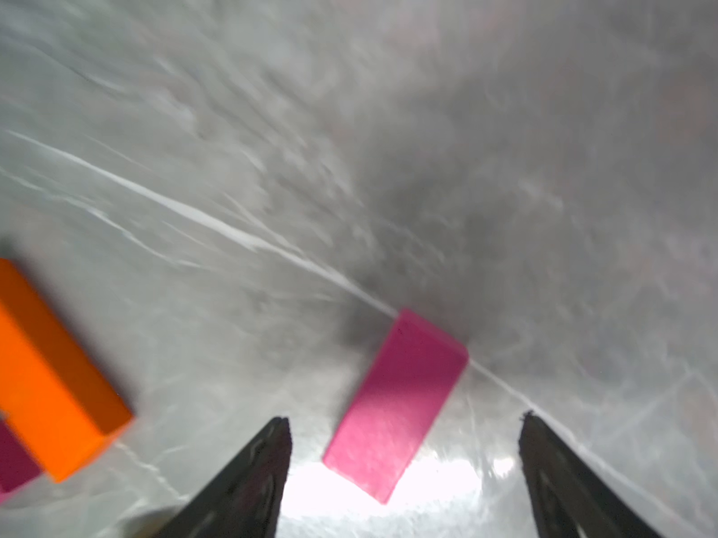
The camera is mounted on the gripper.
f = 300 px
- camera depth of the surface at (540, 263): 4.3 inches
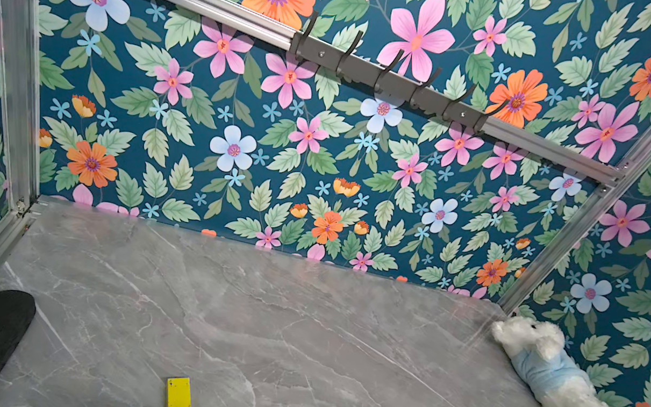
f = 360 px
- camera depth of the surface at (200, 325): 21.7 inches
